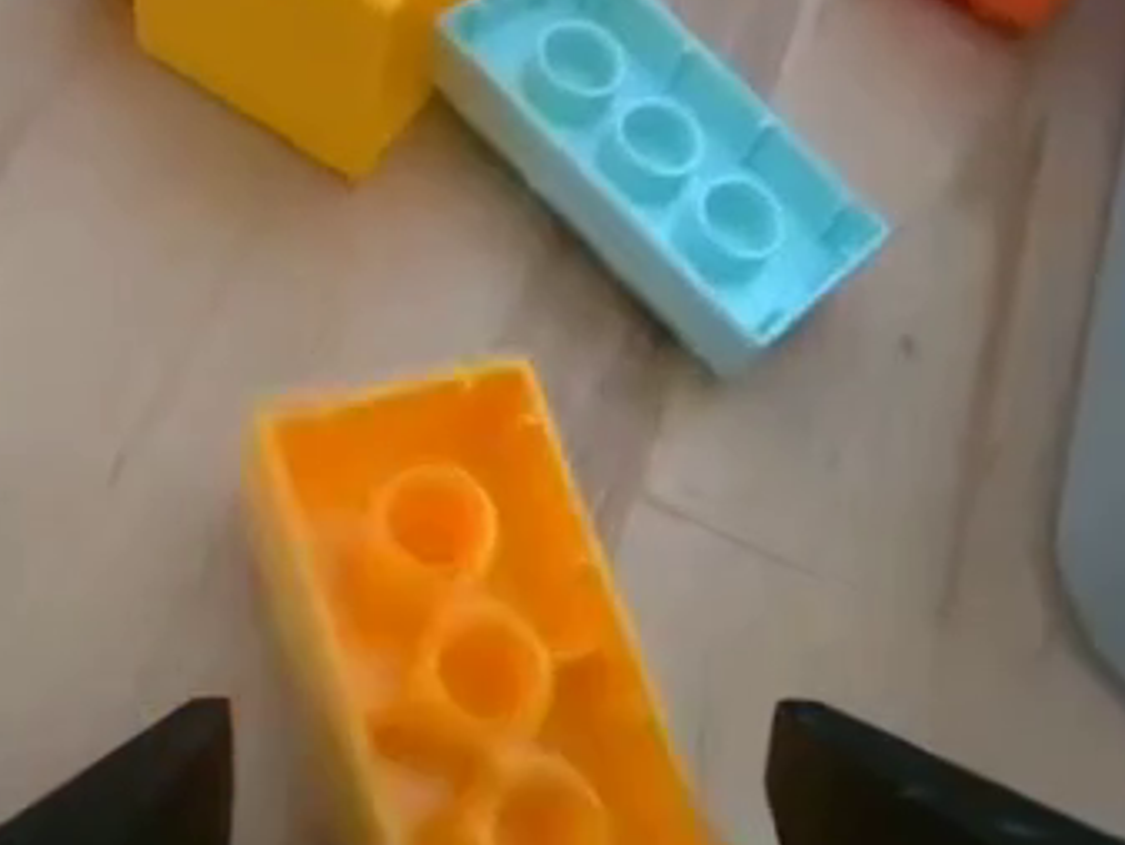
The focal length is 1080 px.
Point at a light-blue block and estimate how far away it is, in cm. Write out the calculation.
Location: (659, 148)
Edge pixels: (570, 225), (728, 67)
Span in pixels = sqrt((728 - 570)**2 + (225 - 67)**2) = 223 px
Real span ~ 3.2 cm
Depth = focal length * real span / span in pixels = 1080 * 3.2 / 223 = 15.5 cm
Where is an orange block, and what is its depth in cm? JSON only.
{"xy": [482, 739], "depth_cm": 10.5}
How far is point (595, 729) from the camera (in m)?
0.111
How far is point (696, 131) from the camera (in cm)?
14.4
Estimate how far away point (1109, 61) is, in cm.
19.0
